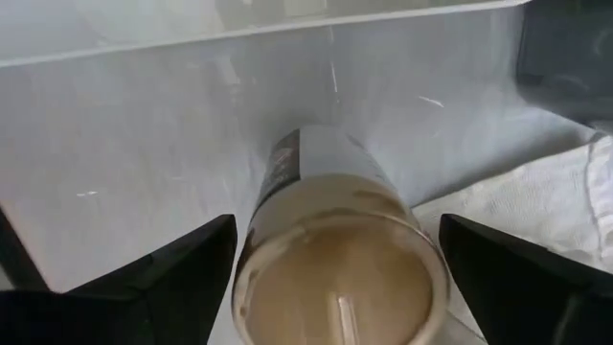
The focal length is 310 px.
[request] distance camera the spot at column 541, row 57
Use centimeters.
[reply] Maybe 17.0 cm.
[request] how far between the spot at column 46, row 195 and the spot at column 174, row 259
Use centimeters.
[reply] It comes to 17.5 cm.
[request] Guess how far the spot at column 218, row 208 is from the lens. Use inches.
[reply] About 7.7 in.
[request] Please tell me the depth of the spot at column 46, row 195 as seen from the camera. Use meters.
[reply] It's about 0.188 m away.
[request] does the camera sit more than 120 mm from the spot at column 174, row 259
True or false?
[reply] False
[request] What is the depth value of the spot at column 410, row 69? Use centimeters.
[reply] The spot at column 410, row 69 sits about 17.1 cm away.
